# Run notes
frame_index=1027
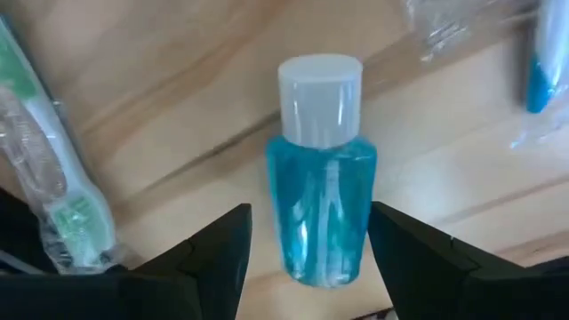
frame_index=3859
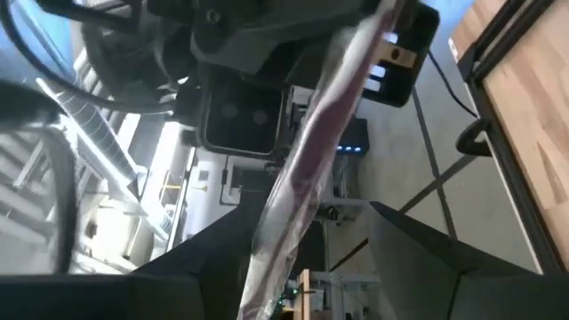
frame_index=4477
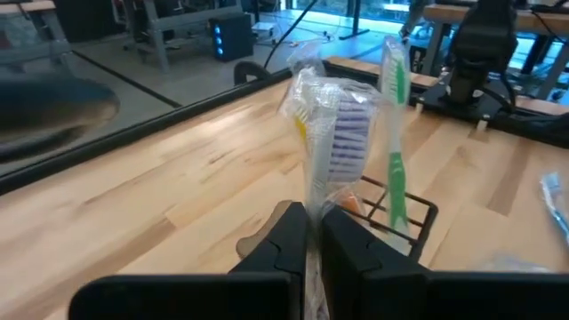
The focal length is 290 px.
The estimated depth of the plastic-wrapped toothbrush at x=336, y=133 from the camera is 93 mm.
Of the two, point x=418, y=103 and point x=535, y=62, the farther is point x=535, y=62.
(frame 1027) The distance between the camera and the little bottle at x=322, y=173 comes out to 86 mm.
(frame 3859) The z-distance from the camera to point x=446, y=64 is 2215 mm.
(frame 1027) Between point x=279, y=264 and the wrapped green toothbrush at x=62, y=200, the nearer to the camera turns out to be the wrapped green toothbrush at x=62, y=200.
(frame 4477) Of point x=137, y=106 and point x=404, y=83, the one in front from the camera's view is point x=404, y=83.
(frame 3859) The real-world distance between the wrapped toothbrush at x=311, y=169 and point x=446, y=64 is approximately 2584 mm.
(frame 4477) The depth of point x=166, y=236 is 308 mm.
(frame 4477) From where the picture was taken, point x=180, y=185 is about 377 mm away.
